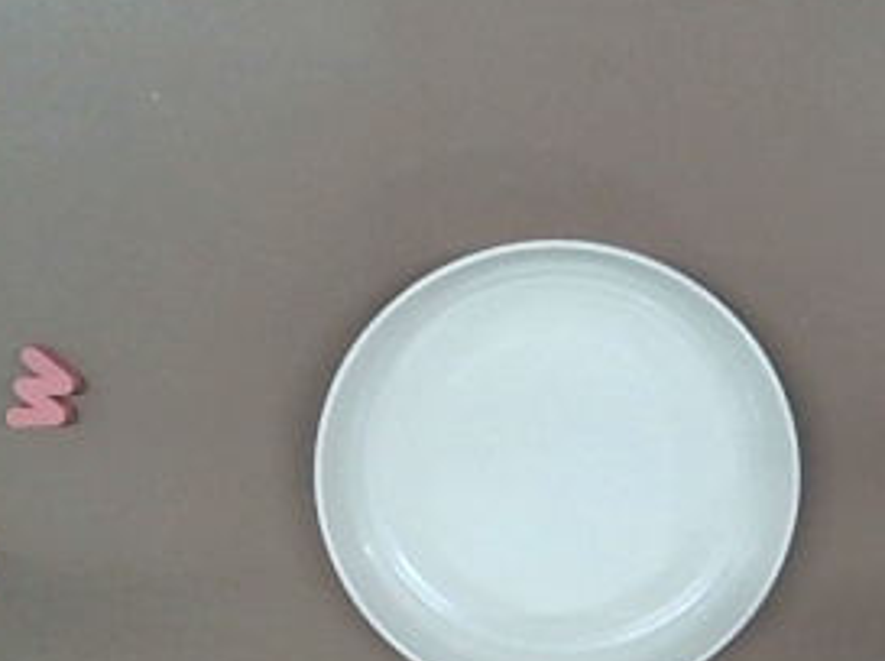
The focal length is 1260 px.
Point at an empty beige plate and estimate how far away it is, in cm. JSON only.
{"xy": [562, 474], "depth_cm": 53.3}
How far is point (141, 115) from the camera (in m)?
0.505
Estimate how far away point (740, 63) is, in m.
0.498
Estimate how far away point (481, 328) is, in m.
0.517
